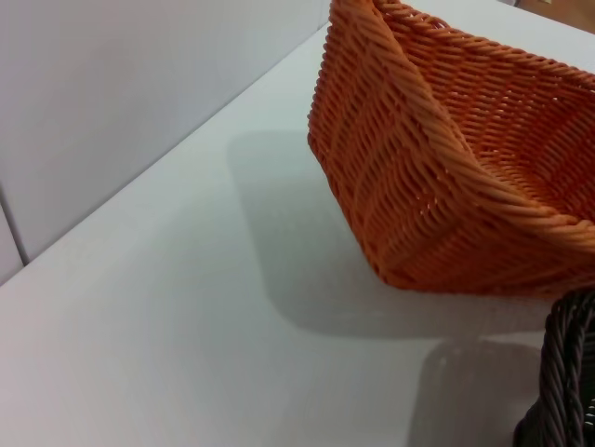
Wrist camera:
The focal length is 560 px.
Estimate how far the point at x=429, y=310 lies from the point at x=301, y=240 in the physical scene. Answer: Approximately 102 millimetres
Tell me: the point at x=50, y=357 or the point at x=301, y=240, which is nearer the camera? Answer: The point at x=50, y=357
Depth to the point at x=299, y=93, please. Answer: Approximately 539 millimetres
At what distance from the camera does the point at x=307, y=79 appear? Answer: Approximately 556 millimetres
